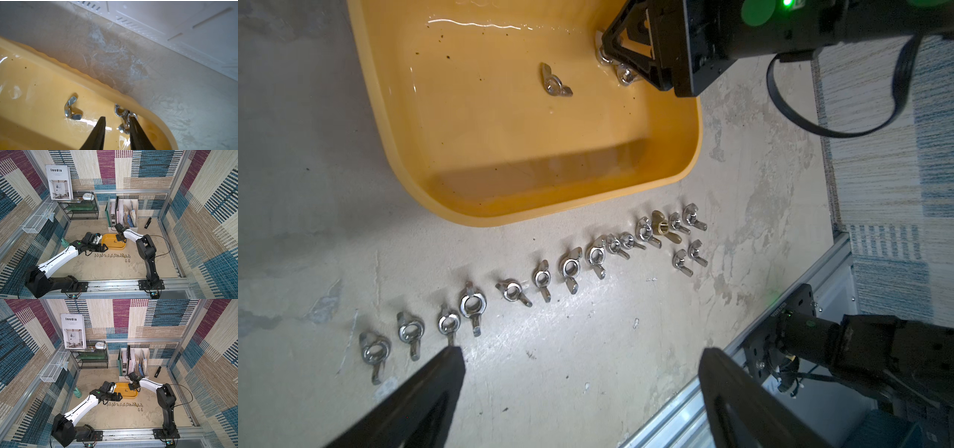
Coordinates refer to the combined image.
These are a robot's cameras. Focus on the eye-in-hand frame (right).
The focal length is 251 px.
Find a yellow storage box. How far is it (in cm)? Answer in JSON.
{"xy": [509, 186], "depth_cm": 21.3}
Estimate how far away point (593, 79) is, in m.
0.249
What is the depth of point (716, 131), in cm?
34.3
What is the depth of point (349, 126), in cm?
17.0
